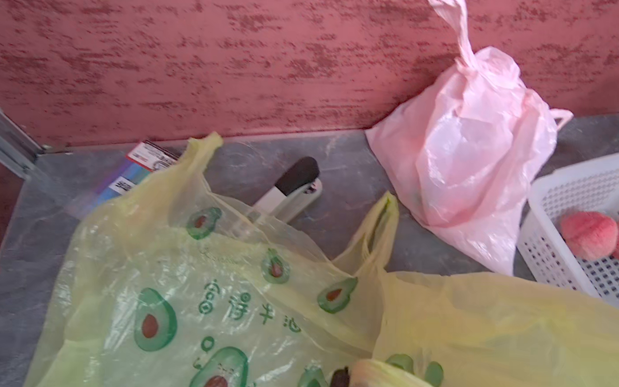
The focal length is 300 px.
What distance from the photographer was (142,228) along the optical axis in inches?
14.70

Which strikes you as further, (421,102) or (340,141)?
(340,141)

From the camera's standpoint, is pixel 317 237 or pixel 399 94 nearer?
pixel 317 237

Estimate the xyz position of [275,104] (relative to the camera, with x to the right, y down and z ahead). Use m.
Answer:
(-0.049, -0.129, 0.494)

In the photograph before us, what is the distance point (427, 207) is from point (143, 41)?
40.0cm

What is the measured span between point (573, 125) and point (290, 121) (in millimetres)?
560

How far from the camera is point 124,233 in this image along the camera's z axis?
0.369 meters

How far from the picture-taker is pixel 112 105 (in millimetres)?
476

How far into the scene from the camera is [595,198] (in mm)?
413

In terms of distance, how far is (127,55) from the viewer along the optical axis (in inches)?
16.40

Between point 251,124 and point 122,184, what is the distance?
0.200 m

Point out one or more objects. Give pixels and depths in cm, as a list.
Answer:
- avocado-print bag [186, 317]: 36.3 cm

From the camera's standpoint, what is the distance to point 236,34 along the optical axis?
0.401 metres

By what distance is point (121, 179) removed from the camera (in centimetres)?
45.4

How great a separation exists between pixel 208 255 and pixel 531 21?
1.754ft

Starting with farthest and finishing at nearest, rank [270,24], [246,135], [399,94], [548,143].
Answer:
[246,135], [399,94], [270,24], [548,143]

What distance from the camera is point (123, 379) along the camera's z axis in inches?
13.04

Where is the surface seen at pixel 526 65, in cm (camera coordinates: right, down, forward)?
(36.0, -20.0, 46.5)
